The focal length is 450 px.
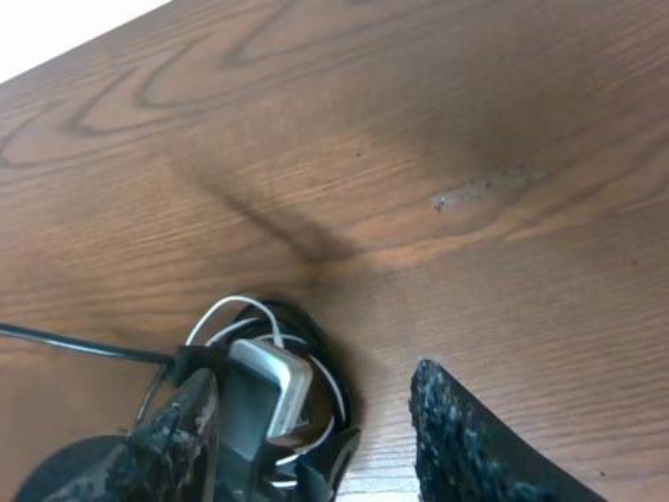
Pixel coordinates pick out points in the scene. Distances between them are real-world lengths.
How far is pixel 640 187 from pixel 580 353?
12.3 cm

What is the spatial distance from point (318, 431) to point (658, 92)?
13.75 inches

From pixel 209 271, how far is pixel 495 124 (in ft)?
0.88

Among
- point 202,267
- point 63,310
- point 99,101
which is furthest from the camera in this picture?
point 99,101

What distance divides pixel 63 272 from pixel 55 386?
11.2cm

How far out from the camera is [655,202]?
322mm

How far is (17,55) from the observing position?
49.7 cm

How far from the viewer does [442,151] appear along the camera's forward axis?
1.203 ft

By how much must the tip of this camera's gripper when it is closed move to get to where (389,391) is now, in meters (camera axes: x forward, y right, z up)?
(0.245, 0.047, -0.070)

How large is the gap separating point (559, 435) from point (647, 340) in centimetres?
8.4

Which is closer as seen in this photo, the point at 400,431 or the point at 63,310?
the point at 400,431

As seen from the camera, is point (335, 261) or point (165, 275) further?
point (165, 275)

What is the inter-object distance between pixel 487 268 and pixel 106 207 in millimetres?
363

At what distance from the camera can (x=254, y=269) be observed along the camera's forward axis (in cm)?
38.8

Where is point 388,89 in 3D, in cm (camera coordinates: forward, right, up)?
(39.0, 4.5, 13.8)

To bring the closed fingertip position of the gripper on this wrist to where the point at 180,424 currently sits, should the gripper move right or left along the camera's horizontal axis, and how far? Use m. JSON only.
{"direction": "left", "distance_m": 0.018}

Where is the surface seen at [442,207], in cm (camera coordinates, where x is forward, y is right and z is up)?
(35.8, 8.3, 3.4)

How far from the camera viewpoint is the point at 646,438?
11.65 inches

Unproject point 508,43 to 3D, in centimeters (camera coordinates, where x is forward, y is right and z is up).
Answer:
(37.1, 13.9, 16.7)

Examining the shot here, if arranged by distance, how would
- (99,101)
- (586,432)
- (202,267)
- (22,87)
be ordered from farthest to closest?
(22,87) > (99,101) > (202,267) > (586,432)

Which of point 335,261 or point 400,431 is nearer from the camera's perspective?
point 400,431

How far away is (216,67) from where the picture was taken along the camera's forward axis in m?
0.44

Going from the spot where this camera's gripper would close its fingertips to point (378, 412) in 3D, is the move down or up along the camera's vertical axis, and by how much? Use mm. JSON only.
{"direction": "down", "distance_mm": 85}

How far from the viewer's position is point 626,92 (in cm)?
34.1

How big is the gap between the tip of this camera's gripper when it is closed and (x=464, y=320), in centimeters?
26.3

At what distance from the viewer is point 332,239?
375 mm

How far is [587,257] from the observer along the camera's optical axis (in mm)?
325
